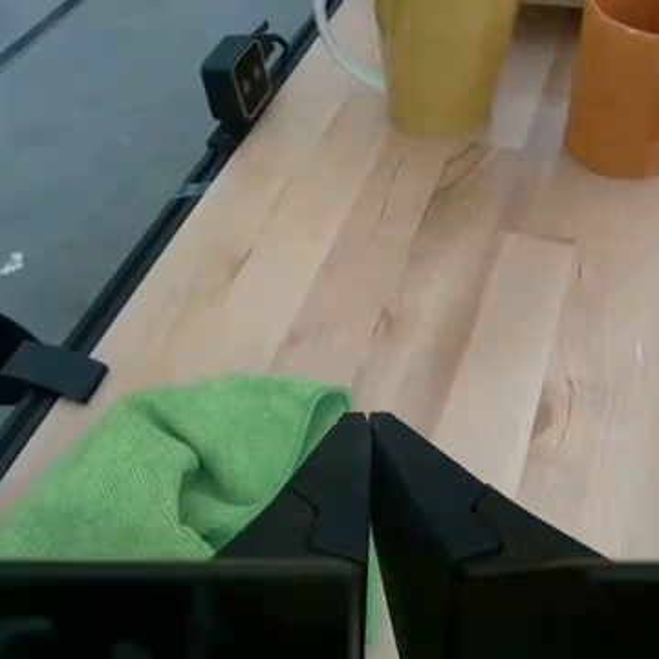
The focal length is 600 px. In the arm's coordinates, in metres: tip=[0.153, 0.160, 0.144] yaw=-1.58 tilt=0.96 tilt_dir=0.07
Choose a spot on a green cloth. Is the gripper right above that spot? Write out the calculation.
Green cloth: at (172, 473)
Spot straight below the gripper: (386, 607)
Offset right in the image: about -0.086 m
Offset up in the image: about 0.047 m
Image right, in the arm's axes = (cos(yaw), sin(yaw)) = (cos(-1.58), sin(-1.58)) = (-0.009, -1.000)
Image up, in the arm's axes = (-sin(yaw), cos(yaw)) = (1.000, -0.009)
Move = offset right * image right + offset up * image up = -0.086 * (-0.009, -1.000) + 0.047 * (1.000, -0.009) = (0.048, 0.086) m
Target = tip + move = (0.153, 0.160) + (0.048, 0.086) = (0.201, 0.246) m
Length of the move = sqrt(0.048^2 + 0.086^2) = 0.098 m
Lined up (within 0.02 m)? 0.098 >= 0.02, so no
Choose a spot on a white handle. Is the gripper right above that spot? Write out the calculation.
White handle: at (368, 75)
Spot straight below the gripper: (386, 607)
Offset right in the image: about 0.009 m (measured in the arm's xy plane; from this camera angle, the point appears left of the landing spot)
Offset up in the image: about 0.340 m
Image right, in the arm's axes = (cos(yaw), sin(yaw)) = (cos(-1.58), sin(-1.58)) = (-0.009, -1.000)
Image up, in the arm's axes = (-sin(yaw), cos(yaw)) = (1.000, -0.009)
Move = offset right * image right + offset up * image up = 0.009 * (-0.009, -1.000) + 0.340 * (1.000, -0.009) = (0.340, -0.012) m
Target = tip + move = (0.153, 0.160) + (0.340, -0.012) = (0.493, 0.148) m
Length of the move = sqrt(0.340^2 + (-0.012)^2) = 0.340 m
Lined up (within 0.02 m)? 0.340 >= 0.02, so no
